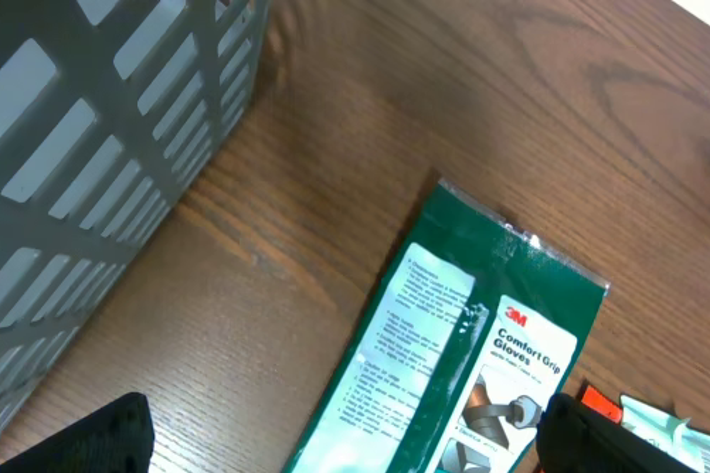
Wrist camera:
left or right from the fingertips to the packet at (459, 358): right
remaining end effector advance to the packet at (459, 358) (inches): 6
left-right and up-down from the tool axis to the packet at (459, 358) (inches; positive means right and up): 3, -4
